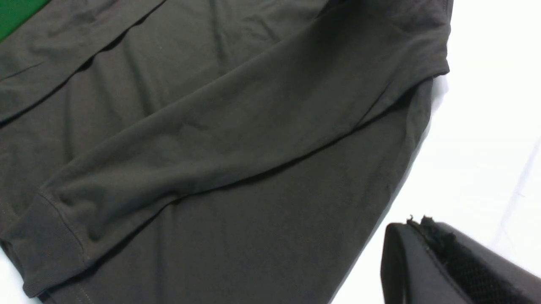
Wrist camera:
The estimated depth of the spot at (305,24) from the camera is 0.453 meters.
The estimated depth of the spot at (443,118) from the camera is 0.374 meters.
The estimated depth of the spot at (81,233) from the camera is 0.356 meters.
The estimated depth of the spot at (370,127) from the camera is 0.378 meters.
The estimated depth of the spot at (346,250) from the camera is 0.325 meters.
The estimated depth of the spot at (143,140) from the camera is 0.399 meters.
